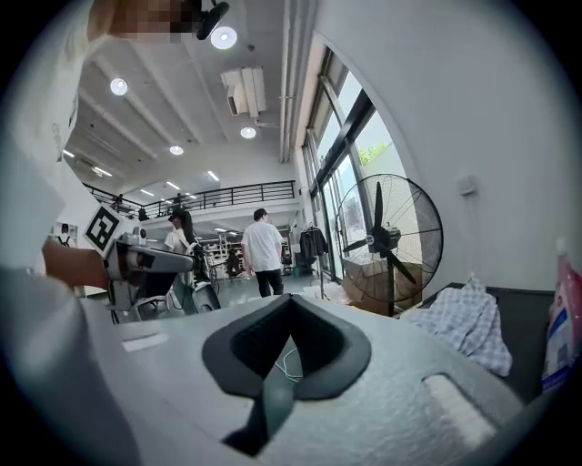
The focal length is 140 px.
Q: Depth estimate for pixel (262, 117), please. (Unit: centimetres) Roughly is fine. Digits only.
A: 362
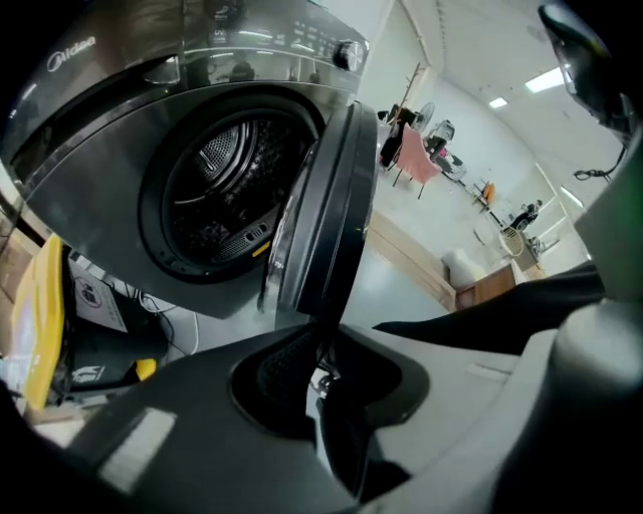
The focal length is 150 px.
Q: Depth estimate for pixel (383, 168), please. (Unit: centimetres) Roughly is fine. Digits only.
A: 208
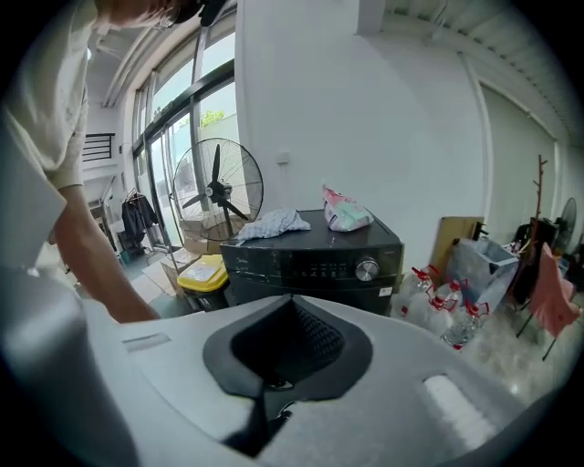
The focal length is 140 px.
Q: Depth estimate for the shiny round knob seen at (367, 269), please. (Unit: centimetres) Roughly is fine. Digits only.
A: 32
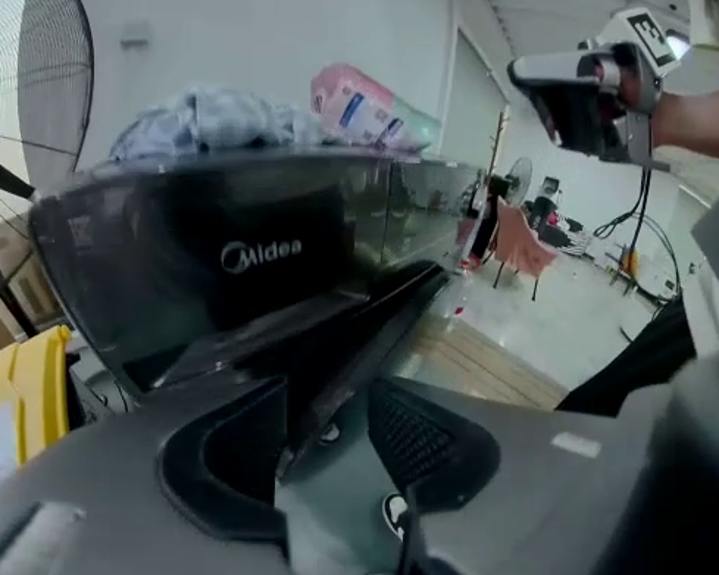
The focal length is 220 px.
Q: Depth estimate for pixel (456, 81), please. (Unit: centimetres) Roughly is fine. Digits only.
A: 161
